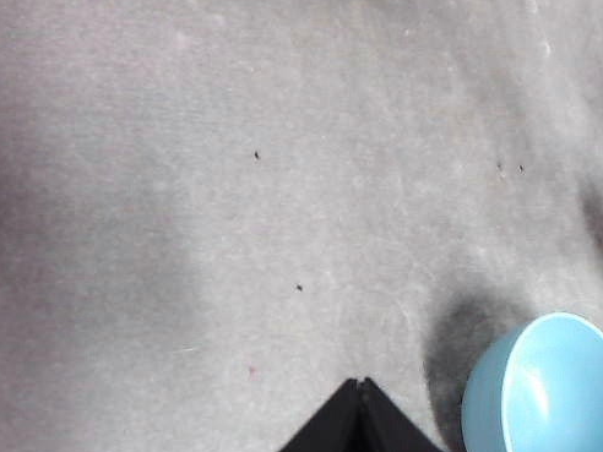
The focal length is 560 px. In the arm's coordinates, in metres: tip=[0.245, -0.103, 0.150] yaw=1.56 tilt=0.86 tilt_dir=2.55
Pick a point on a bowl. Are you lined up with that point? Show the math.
Bowl: pixel (558, 412)
Where the gripper would land if lowered straight down: (180, 446)
Error right in the picture ≈ 0.240 m
Error up in the picture ≈ 0.026 m
Picture right, in the arm's axes = (cos(yaw), sin(yaw)) = (cos(1.56), sin(1.56)) = (0.011, 1.000)
Picture up, in the arm's axes = (-sin(yaw), cos(yaw)) = (-1.000, 0.011)
Move = error right × picture right + error up × picture up = 0.240 × (0.011, 1.000) + 0.026 × (-1.000, 0.011) = (-0.023, 0.240) m
Goal = tip + move = (0.245, -0.103) + (-0.023, 0.240) = (0.222, 0.137) m
Distance to move = √((-0.023)² + 0.240²) = 0.241 m
Lined up (within 0.02 m)? 0.241 ≥ 0.02, so no
